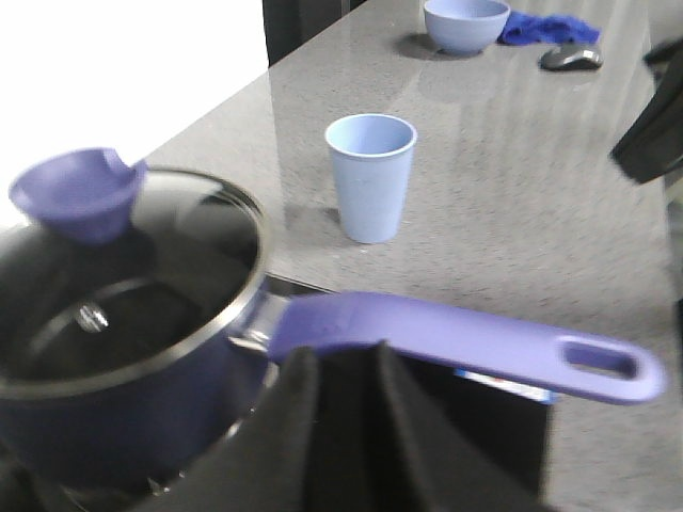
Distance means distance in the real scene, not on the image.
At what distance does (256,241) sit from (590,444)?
0.268 metres

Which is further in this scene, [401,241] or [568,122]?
[568,122]

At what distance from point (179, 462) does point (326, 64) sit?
763mm

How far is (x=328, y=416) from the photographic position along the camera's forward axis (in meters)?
0.115

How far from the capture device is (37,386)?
0.205 m

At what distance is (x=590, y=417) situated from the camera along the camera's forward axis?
1.230ft

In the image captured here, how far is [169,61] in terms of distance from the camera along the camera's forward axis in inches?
26.19

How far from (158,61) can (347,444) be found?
633 mm

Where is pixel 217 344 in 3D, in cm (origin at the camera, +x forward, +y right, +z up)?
(23.1, -5.5, -4.8)

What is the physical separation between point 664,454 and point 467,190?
1.071 feet

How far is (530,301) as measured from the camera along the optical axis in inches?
18.30

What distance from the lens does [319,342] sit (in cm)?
17.9

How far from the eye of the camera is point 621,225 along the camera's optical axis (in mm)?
546

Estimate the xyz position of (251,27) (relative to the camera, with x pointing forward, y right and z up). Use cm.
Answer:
(83.4, -14.3, 32.7)

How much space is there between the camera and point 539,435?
0.359m

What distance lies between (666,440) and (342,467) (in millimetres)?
337

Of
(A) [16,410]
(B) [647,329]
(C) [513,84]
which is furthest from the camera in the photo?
(C) [513,84]

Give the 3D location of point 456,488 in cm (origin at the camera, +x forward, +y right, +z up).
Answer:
(6.1, 1.3, -2.9)

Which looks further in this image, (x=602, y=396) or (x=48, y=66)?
(x=48, y=66)

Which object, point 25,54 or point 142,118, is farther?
point 142,118

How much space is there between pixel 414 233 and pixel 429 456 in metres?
0.479

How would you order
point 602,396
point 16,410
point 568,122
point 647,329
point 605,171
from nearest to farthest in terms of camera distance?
1. point 602,396
2. point 16,410
3. point 647,329
4. point 605,171
5. point 568,122

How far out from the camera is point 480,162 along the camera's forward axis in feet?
2.132
